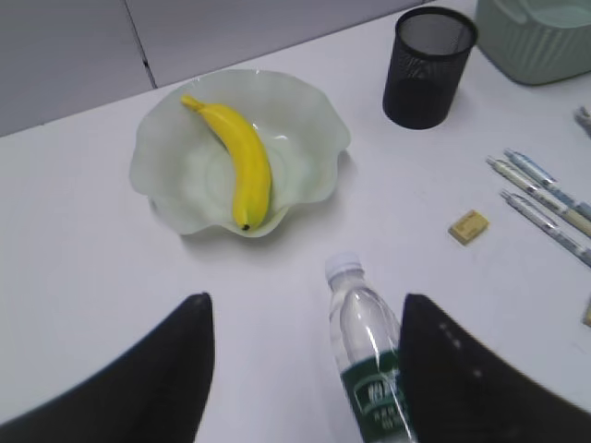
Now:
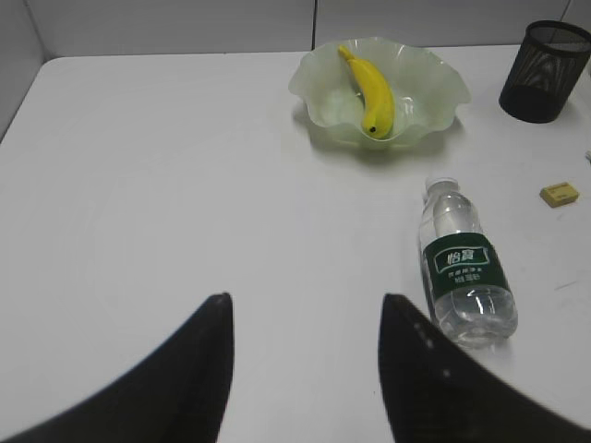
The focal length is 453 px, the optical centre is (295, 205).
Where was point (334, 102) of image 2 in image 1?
[198, 163]
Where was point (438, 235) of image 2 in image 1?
[352, 358]
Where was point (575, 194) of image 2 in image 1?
[485, 223]
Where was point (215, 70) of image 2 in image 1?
[38, 154]
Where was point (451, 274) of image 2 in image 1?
[377, 416]
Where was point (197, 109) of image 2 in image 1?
[26, 225]
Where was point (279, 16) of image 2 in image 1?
[97, 63]
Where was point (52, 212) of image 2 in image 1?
out of view
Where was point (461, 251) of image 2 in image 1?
[382, 383]
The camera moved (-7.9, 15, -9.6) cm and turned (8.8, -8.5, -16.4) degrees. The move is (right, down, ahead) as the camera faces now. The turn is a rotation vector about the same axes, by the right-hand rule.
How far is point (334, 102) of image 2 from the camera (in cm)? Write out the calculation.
Match in image 1: (198, 163)
Lens distortion: small
With the camera's turn undone = (198, 163) rotated by (-8.8, 8.5, 16.4) degrees = (272, 216)
Shift in y = 216 − 102 = 114 px
Pixels from centre = 216 − 205 = 11 px
Depth = (focal length × move down − pixels from centre × move ahead) ÷ shift = (453 × 15 − 11 × (-9.6)) ÷ 114 = (6795 − (-105.6)) ÷ 114 = 6900.6 ÷ 114 = 60.5 cm
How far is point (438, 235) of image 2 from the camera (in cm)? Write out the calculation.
Match in image 1: (352, 358)
Lens distortion: small
With the camera's turn undone = (352, 358) rotated by (-8.8, 8.5, 16.4) degrees = (367, 466)
Shift in y = 466 − 235 = 231 px
Pixels from centre = 466 − 205 = 261 px
Depth = (focal length × move down − pixels from centre × move ahead) ÷ shift = (453 × 15 − 261 × (-9.6)) ÷ 231 = (6795 − (-2505.6)) ÷ 231 = 9300.6 ÷ 231 = 40.3 cm
